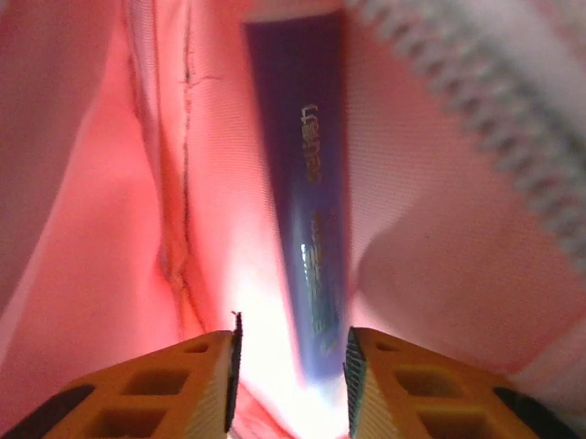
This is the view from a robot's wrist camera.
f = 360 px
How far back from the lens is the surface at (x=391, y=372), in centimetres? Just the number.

7

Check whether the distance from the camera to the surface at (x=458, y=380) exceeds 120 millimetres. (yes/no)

No

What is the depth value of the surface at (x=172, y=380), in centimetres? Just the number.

7

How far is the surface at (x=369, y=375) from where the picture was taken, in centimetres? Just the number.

7

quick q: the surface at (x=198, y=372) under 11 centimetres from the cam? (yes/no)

Yes

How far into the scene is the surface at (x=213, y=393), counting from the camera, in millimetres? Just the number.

72

